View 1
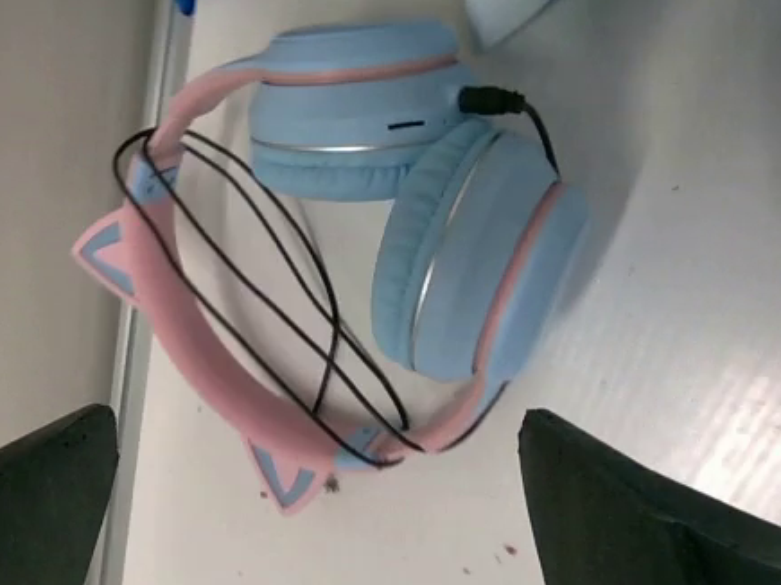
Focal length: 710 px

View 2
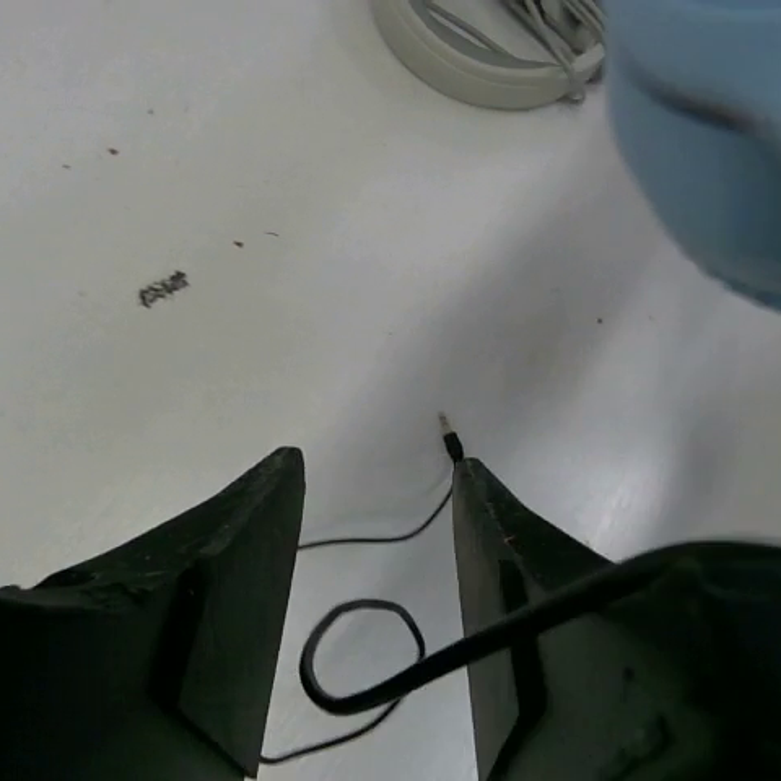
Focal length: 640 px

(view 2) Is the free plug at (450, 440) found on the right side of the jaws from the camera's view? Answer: Yes
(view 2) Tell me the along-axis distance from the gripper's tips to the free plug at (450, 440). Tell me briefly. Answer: Close to 127 mm.
